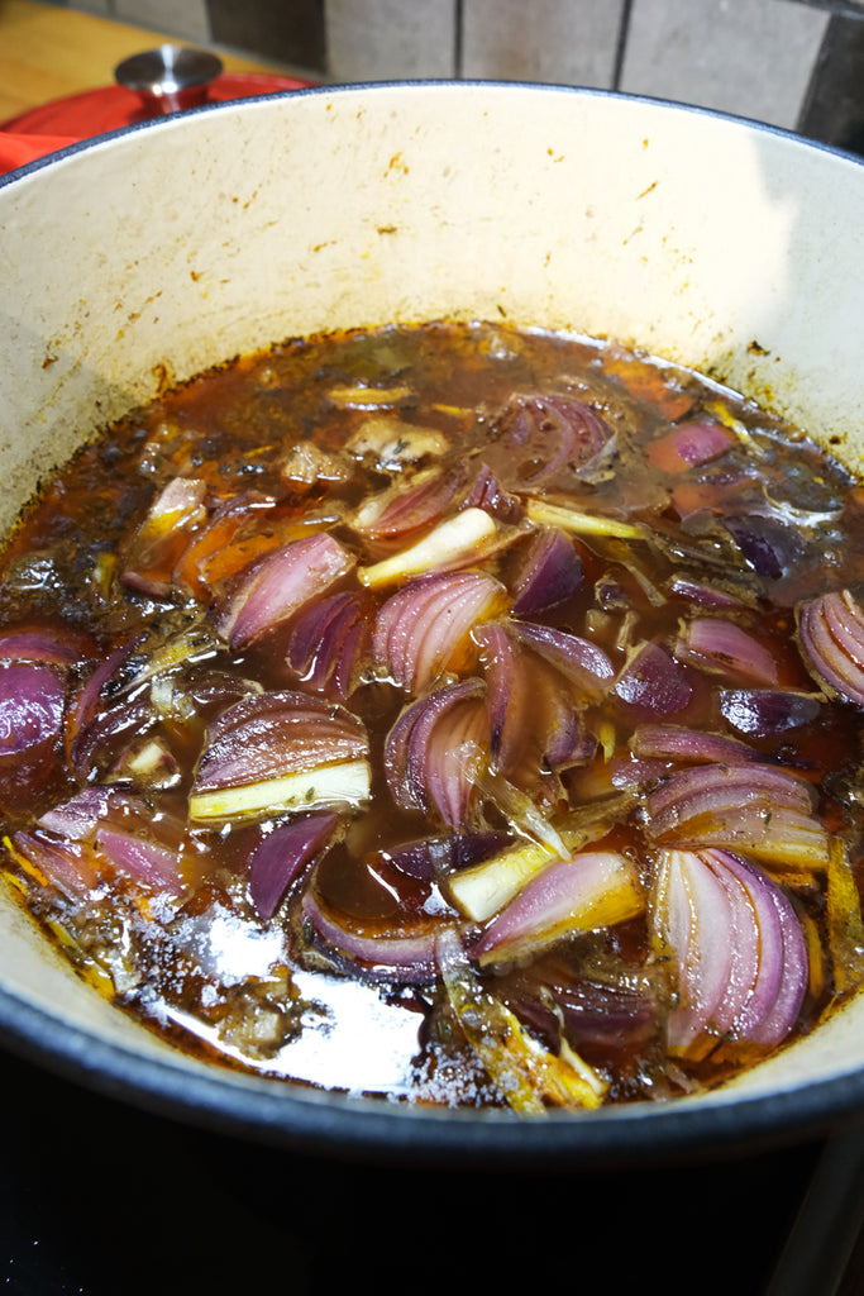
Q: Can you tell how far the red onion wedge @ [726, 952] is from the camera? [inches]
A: 13 in
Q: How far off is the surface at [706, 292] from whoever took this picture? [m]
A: 0.51 m
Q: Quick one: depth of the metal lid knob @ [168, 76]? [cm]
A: 54 cm
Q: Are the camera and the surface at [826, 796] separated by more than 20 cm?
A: yes
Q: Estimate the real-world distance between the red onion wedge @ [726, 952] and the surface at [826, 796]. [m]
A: 0.07 m
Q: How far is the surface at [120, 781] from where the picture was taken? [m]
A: 0.37 m
